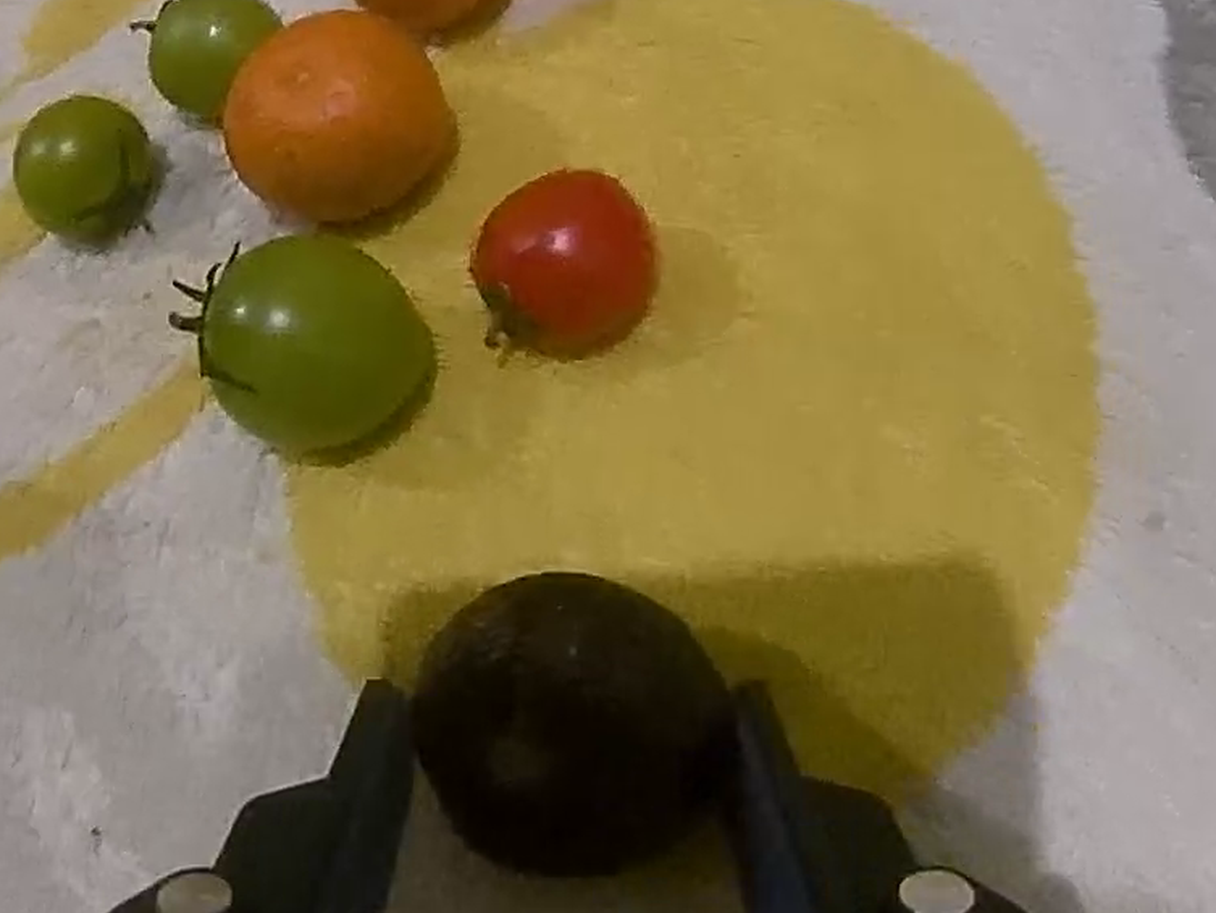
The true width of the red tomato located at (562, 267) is 2.7 centimetres.
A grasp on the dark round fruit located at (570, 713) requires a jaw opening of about 3.7 centimetres.
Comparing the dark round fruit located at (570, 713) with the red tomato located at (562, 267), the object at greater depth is the red tomato.
